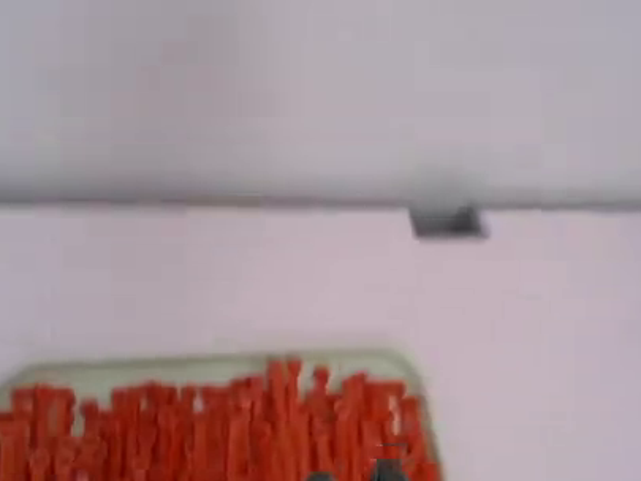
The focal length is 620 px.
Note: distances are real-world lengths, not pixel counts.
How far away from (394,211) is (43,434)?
297 mm

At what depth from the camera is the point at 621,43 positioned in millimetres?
424

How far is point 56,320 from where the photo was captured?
389mm

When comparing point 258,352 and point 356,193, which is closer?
point 258,352

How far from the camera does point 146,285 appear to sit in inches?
16.39

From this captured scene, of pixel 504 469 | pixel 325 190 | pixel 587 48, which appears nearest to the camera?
pixel 504 469

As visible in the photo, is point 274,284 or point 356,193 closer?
point 274,284

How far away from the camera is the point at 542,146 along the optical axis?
19.63 inches

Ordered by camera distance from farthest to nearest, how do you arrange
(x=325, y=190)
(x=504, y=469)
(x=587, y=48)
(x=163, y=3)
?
(x=325, y=190) > (x=587, y=48) > (x=504, y=469) > (x=163, y=3)

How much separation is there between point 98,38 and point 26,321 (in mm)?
175

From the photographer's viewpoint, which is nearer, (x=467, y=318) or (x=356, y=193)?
(x=467, y=318)

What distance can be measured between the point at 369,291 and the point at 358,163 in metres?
0.10

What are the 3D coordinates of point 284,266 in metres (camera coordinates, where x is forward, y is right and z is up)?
(0.447, -0.026, -0.019)

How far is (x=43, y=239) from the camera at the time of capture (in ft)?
1.38

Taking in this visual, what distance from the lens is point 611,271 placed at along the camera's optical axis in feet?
1.67

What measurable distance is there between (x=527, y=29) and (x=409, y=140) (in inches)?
4.47

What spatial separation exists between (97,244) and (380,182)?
0.22 meters

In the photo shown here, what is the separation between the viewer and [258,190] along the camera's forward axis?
489mm

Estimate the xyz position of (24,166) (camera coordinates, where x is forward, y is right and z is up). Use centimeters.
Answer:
(43.6, -20.2, 5.0)

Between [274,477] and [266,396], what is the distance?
0.05 meters

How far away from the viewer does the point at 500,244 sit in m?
0.50

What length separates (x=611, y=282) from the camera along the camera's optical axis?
501 mm

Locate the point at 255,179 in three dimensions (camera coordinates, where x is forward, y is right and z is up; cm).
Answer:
(48.1, -4.9, 4.6)
